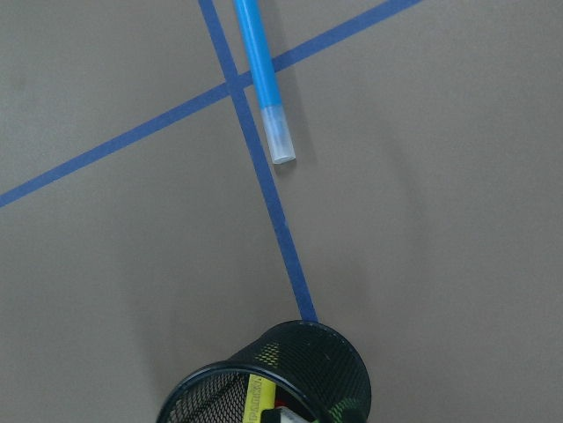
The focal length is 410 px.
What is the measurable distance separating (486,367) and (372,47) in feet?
0.66

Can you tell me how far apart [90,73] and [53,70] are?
39mm

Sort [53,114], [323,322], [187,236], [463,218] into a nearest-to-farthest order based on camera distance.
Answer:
[463,218] → [323,322] → [187,236] → [53,114]

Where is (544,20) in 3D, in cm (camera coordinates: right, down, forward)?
(14.5, -10.7, 22.5)

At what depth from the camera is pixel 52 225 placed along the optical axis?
0.33 metres

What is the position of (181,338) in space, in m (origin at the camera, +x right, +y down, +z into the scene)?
(-0.071, 0.089, 0.290)

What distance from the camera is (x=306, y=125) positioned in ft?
0.87

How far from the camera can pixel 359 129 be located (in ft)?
0.84

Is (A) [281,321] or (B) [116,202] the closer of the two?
(A) [281,321]

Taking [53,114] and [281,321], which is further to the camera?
[53,114]

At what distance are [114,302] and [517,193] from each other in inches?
11.09

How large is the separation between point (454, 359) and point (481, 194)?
0.315 ft

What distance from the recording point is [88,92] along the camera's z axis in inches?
12.68

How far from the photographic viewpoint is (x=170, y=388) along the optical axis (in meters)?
0.29

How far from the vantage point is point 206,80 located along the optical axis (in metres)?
0.29

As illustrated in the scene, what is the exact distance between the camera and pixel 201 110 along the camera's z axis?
290mm

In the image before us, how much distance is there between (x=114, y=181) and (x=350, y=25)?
20.3 cm

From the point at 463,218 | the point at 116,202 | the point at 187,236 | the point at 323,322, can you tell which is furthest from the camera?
the point at 116,202

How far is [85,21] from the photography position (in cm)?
32.5

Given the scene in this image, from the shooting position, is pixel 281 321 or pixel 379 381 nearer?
pixel 379 381

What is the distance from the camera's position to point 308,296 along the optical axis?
0.26 meters

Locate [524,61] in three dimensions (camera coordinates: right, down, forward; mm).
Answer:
(136, -85, 227)

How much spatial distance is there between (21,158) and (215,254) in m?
0.20
